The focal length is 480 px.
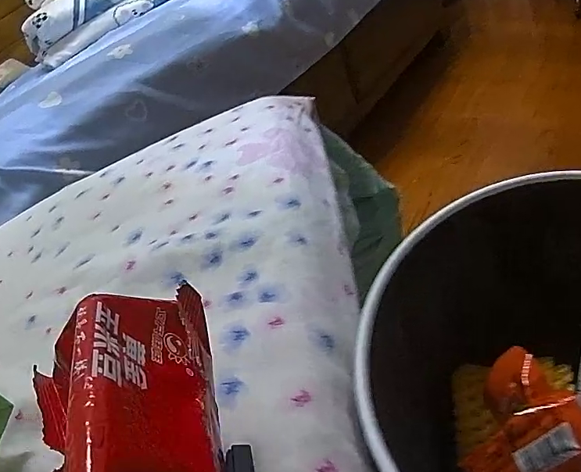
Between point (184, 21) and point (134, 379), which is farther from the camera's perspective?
point (184, 21)

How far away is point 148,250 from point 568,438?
0.760 ft

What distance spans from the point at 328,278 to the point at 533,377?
0.360ft

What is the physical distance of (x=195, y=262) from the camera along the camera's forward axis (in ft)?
0.78

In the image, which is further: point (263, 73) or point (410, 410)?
point (263, 73)

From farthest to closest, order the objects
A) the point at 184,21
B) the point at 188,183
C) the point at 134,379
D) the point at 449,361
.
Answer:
1. the point at 184,21
2. the point at 188,183
3. the point at 449,361
4. the point at 134,379

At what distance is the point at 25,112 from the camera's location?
65.0 centimetres

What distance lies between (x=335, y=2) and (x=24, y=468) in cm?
113.9

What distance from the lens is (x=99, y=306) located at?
0.11 m

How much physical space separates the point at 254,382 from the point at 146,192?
8.21 inches

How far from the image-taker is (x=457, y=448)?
0.769ft

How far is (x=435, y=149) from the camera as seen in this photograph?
1.13m

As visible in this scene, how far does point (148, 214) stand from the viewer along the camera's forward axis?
0.31 m

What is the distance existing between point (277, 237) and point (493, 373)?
0.427 feet

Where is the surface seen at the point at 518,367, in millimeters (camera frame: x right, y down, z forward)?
(113, 58, 210)

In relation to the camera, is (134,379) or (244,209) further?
(244,209)

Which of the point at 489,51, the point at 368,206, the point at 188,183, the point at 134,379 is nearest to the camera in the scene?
the point at 134,379

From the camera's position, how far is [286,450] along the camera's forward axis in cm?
14.2

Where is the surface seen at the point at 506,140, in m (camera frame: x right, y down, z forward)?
(0.523, -0.249, 1.073)

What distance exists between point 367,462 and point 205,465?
0.252ft

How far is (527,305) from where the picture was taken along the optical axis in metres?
0.25

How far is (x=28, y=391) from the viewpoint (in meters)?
0.21

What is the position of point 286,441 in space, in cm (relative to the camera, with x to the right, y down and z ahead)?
(0.0, 6.5, 14.4)
